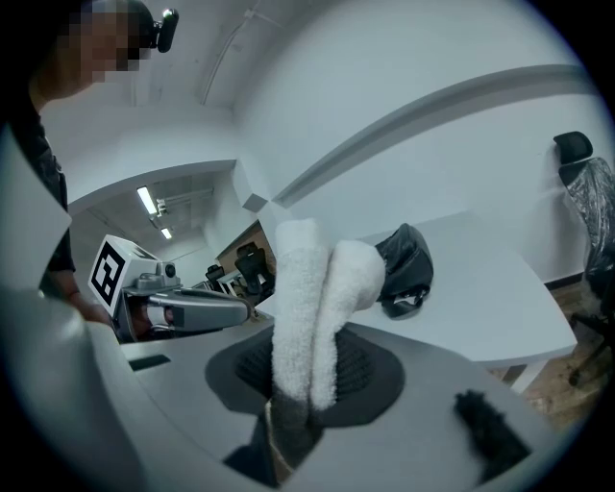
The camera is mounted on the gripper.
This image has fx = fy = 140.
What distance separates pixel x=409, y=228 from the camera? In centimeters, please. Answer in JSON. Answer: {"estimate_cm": 40.0}
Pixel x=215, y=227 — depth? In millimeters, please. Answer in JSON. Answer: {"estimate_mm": 3884}
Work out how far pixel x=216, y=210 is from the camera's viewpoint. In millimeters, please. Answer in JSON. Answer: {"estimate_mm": 3327}
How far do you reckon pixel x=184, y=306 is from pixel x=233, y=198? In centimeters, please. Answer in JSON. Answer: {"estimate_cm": 279.8}
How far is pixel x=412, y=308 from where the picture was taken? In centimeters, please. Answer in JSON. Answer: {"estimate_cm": 25.8}
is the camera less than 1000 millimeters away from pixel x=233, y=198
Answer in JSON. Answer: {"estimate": false}
